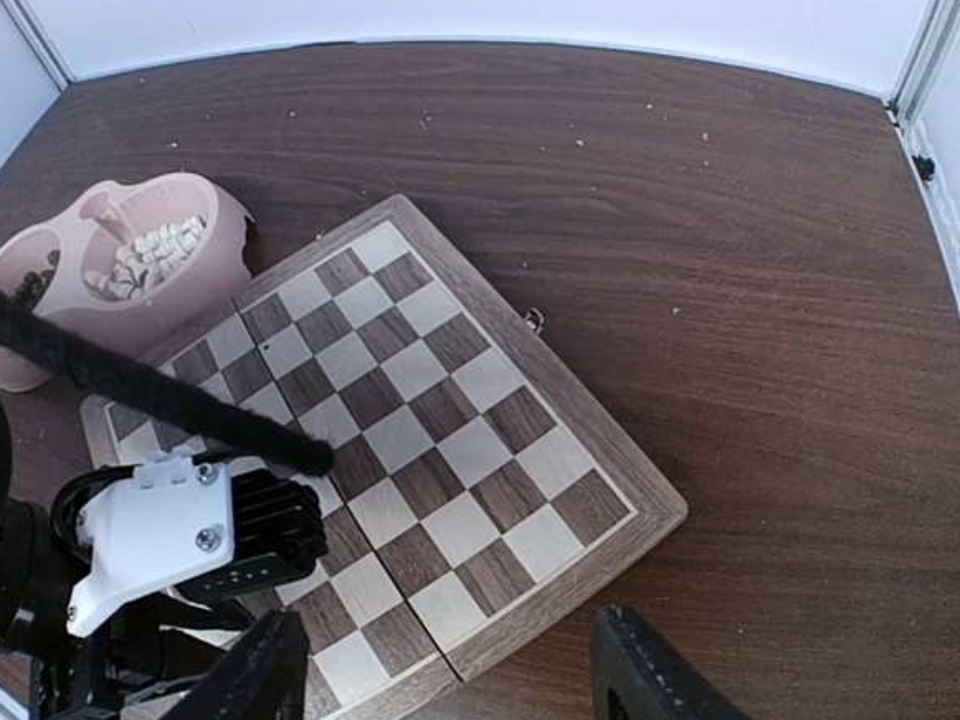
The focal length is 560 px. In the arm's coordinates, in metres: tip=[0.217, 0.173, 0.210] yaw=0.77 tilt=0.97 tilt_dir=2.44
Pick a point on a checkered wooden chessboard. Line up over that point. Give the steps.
Checkered wooden chessboard: pixel (488, 497)
Going straight down, the gripper lands at: (506, 644)
Offset right in the image ≈ -0.005 m
Offset up in the image ≈ 0.076 m
Image right, in the arm's axes = (cos(yaw), sin(yaw)) = (cos(0.77), sin(0.77)) = (0.718, 0.696)
Image up, in the arm's axes = (-sin(yaw), cos(yaw)) = (-0.696, 0.718)
Move = offset right * image right + offset up * image up = -0.005 * (0.718, 0.696) + 0.076 * (-0.696, 0.718) = (-0.056, 0.051) m
New position = tip + move = (0.217, 0.173) + (-0.056, 0.051) = (0.161, 0.224) m
Length of the move = sqrt((-0.056)^2 + 0.051^2) = 0.076 m
Lined up before moving (within 0.02 m)? 0.076 >= 0.02, so no
